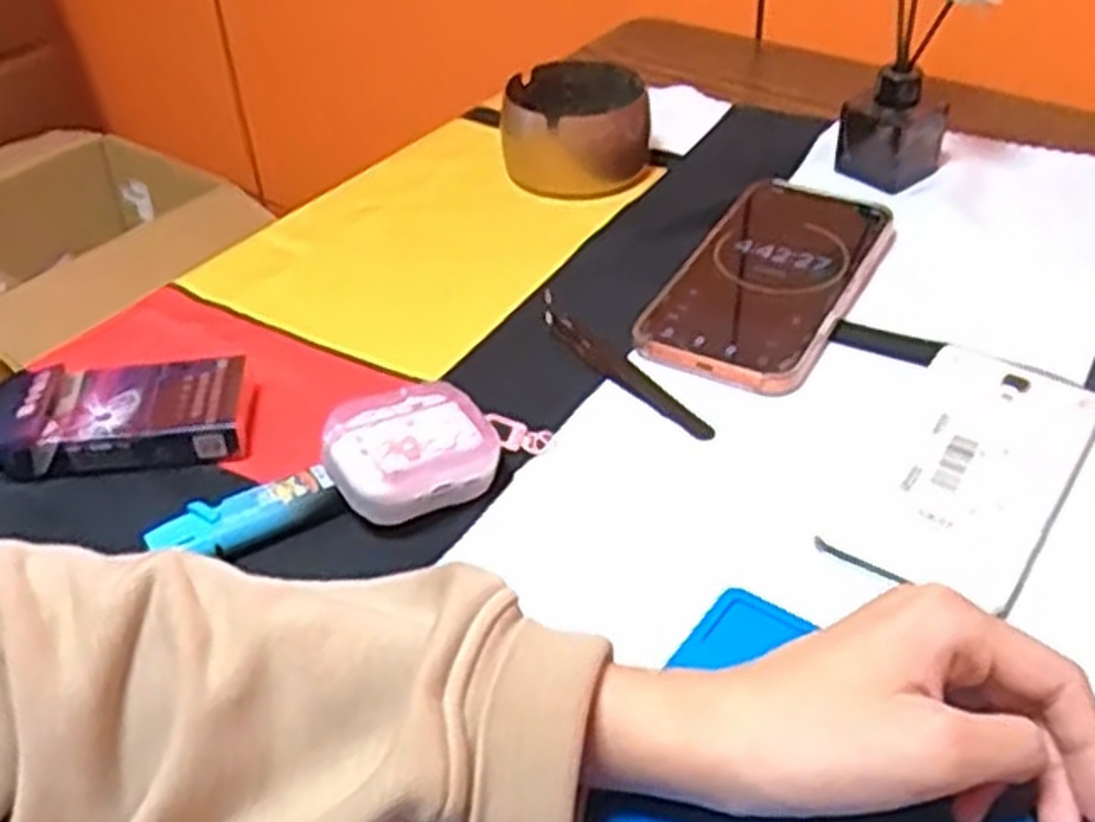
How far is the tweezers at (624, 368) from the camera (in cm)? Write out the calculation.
Edges: (542, 295), (711, 439)
Actual size across the line of sight ≈ 10.3 cm
Apparent size = sqrt((711 - 542)^2 + (439 - 295)^2) = 222 px
Focal length ≈ 1110 px
Distance = focal length * actual size / apparent size = 1110 * 10.3 / 222 = 51.5 cm
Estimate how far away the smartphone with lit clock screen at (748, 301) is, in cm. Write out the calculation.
Edges: (637, 350), (891, 214)
Actual size across the line of sight ≈ 14.6 cm
Apparent size = sqrt((891 - 637)^2 + (350 - 214)^2) = 288 px
Distance = focal length * actual size / apparent size = 1110 * 14.6 / 288 = 56.3 cm
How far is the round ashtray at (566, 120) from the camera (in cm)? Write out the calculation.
Edges: (500, 129), (650, 129)
Actual size across the line of sight ≈ 9.0 cm
Apparent size = 650 - 500 = 150 px
Distance = focal length * actual size / apparent size = 1110 * 9.0 / 150 = 66.6 cm
